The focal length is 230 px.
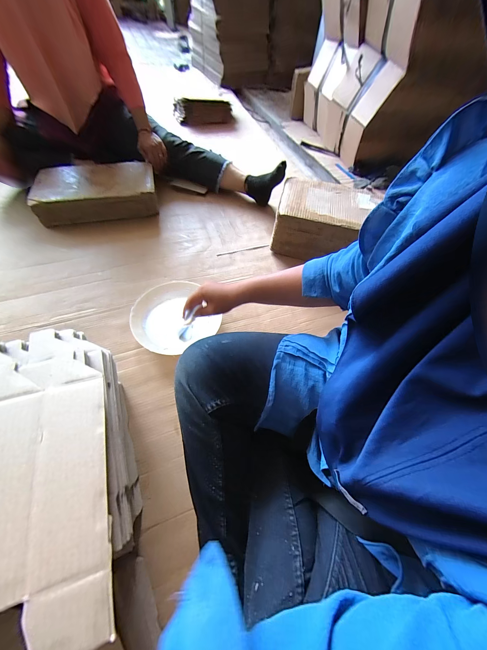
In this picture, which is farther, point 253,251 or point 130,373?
point 253,251

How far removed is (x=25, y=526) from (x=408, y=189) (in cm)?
48.0

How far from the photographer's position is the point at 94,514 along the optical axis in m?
0.233

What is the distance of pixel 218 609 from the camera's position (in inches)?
5.73

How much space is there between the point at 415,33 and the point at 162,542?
5.318 feet

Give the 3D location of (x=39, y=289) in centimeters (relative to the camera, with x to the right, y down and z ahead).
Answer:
(-57.8, -9.9, 65.4)

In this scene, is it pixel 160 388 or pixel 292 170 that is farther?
pixel 292 170

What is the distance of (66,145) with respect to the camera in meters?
0.925

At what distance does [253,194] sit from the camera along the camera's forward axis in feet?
3.136

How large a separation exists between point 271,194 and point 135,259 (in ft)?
2.043

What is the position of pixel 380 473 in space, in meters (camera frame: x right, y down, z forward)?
(0.110, 0.119, 0.186)

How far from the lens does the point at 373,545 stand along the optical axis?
0.918 feet

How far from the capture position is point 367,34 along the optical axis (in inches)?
40.98

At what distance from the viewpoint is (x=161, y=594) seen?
364 millimetres

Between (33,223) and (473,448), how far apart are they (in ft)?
3.977

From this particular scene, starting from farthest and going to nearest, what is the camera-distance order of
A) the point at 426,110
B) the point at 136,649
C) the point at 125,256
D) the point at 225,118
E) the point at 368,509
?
the point at 225,118, the point at 426,110, the point at 125,256, the point at 136,649, the point at 368,509

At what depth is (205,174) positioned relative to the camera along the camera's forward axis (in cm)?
96.0

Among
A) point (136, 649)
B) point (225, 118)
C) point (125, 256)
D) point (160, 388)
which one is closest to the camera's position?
point (136, 649)

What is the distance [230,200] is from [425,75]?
0.922 meters

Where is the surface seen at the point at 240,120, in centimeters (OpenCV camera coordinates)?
(-2.2, -130.0, 146.7)

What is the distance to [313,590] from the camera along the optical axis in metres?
0.264

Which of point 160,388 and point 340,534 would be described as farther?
point 160,388

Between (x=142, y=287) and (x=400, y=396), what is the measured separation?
0.669m
